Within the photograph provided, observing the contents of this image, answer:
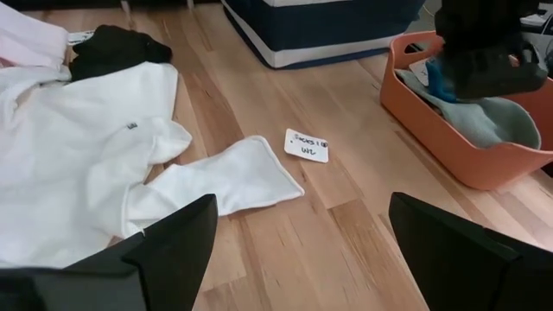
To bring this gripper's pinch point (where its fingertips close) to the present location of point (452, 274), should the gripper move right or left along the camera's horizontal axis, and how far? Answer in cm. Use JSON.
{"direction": "right", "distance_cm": 3.5}

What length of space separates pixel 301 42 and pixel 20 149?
32.8 centimetres

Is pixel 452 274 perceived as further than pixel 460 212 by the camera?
No

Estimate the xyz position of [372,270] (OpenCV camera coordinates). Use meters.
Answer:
(0.075, 0.094, 0.229)

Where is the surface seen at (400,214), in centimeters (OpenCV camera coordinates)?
(4.2, 2.0, 9.8)

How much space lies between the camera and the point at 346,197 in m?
0.274

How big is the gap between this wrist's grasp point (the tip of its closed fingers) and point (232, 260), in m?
0.139

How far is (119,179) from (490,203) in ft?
1.192

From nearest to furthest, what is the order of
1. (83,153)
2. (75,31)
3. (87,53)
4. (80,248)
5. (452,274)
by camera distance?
1. (452,274)
2. (80,248)
3. (83,153)
4. (87,53)
5. (75,31)

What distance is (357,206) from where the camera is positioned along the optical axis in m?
0.268

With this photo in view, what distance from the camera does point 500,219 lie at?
0.276 metres

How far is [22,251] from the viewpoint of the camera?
0.202m

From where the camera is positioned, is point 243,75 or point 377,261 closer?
point 377,261

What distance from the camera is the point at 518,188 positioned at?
0.306 meters

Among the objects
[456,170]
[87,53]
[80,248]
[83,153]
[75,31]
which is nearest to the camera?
[80,248]

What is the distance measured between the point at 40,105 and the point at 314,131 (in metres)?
0.283

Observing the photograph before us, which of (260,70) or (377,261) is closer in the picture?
(377,261)

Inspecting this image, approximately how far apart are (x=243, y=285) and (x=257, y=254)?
0.086ft

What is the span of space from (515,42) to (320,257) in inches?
9.97

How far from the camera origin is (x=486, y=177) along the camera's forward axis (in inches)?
10.80

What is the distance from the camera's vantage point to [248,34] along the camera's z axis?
425 millimetres

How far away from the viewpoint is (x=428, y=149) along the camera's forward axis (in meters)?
0.324

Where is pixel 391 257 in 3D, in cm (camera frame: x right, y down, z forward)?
(9.4, 8.7, 23.8)

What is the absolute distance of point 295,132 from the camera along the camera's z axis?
1.039 feet

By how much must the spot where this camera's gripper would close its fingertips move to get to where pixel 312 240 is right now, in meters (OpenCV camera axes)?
(0.016, 0.054, 0.131)

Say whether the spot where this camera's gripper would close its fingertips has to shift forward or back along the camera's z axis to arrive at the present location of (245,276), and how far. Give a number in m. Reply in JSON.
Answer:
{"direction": "forward", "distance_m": 0.106}

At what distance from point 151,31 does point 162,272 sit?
471 millimetres
